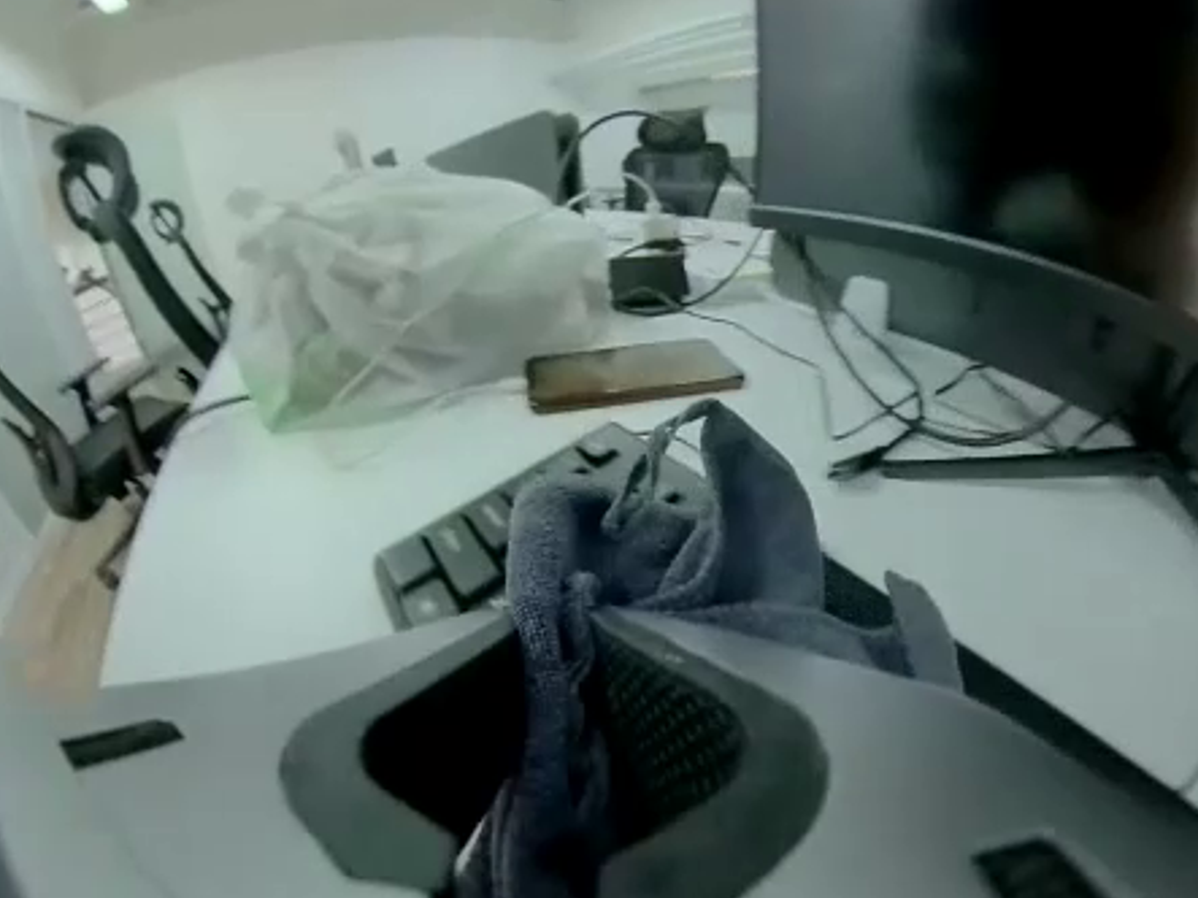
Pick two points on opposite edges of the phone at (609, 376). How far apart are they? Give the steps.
Real size ≈ 14.8 cm
Edge pixels: (529, 386), (728, 362)
Size in pixels = √((728 - 529)² + (386 - 362)²) = 200 px
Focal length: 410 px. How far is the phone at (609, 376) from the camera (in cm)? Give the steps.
Depth = focal length · real size / size in pixels = 410 · 14.8 / 200 = 30.3 cm
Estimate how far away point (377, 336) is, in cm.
26.6
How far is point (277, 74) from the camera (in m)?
2.570
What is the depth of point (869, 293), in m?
0.300
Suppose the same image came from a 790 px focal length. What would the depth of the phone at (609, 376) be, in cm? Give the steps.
Depth = focal length · real size / size in pixels = 790 · 14.8 / 200 = 58.5 cm
